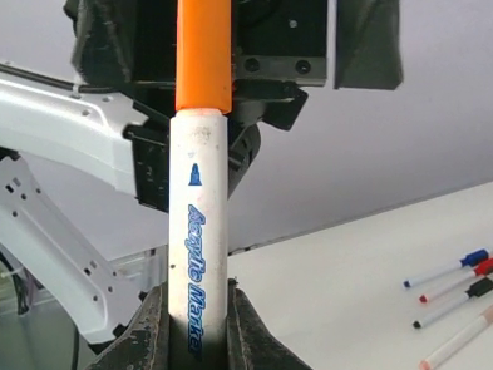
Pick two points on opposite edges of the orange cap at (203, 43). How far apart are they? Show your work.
Real size ≈ 1.2 cm
Opposite edges: (177, 43), (230, 43)
Size in pixels = 230 - 177 = 53 px
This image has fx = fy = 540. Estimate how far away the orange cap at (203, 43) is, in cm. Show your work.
Depth = focal length · real size / size in pixels = 540 · 1.2 / 53 = 12.2 cm
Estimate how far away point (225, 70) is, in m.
0.119
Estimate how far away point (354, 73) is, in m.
0.185
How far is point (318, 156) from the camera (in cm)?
80.3
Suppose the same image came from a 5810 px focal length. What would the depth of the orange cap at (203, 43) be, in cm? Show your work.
Depth = focal length · real size / size in pixels = 5810 · 1.2 / 53 = 131.5 cm
